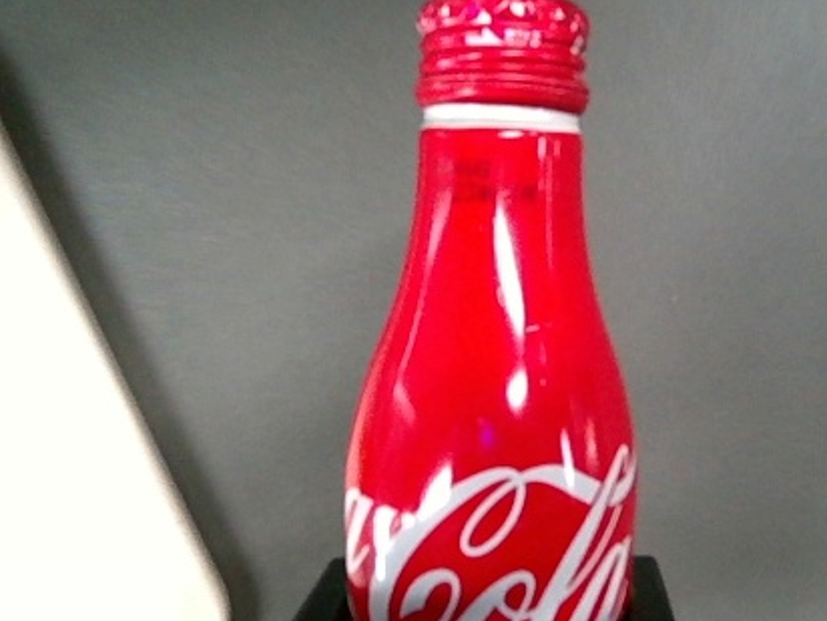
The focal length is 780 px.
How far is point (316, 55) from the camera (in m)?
0.27
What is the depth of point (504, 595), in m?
0.11
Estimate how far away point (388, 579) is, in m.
0.12
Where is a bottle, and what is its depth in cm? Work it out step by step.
Position in the image: (492, 491)
Endpoints: (362, 399), (625, 399)
Size in pixels = 625 - 362 = 263 px
True size: about 4.0 cm
Depth = focal length * true size / size in pixels = 780 * 4.0 / 263 = 11.9 cm
